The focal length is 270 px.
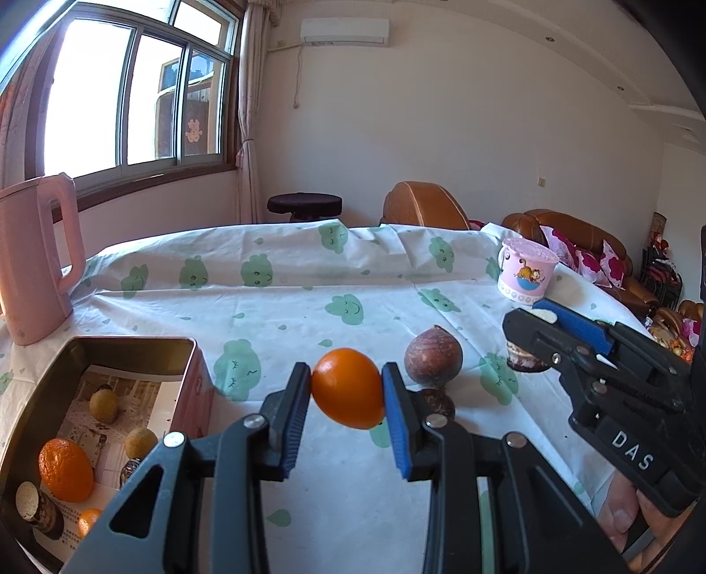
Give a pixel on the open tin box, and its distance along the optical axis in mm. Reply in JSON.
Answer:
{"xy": [131, 345], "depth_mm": 169}

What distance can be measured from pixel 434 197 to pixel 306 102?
1607 mm

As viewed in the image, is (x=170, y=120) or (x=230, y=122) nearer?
(x=170, y=120)

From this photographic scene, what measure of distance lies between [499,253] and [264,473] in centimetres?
50.8

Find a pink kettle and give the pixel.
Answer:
(32,261)

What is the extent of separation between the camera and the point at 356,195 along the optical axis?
2321mm

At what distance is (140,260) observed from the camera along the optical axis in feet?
1.013

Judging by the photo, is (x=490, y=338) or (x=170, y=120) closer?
(x=490, y=338)

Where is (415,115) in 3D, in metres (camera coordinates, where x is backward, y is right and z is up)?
(-1.908, 0.618, 1.652)

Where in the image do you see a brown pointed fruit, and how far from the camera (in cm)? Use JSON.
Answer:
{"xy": [433, 357], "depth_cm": 19.4}

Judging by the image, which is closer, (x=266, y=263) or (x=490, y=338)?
(x=490, y=338)

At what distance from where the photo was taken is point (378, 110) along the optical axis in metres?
1.924

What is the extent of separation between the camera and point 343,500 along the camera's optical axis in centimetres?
12.8

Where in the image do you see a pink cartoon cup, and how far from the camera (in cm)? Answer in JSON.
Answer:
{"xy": [525, 275], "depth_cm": 34.0}

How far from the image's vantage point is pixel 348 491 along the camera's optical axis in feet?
0.436

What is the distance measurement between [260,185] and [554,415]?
2627mm

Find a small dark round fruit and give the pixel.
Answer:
(437, 402)

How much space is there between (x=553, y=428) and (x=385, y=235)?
350 millimetres

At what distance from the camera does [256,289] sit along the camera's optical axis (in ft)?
1.100

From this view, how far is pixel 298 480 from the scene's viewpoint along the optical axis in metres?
0.137

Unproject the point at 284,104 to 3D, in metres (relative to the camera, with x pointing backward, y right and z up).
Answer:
(-1.927, -0.555, 1.796)

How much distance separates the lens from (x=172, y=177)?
1237 mm
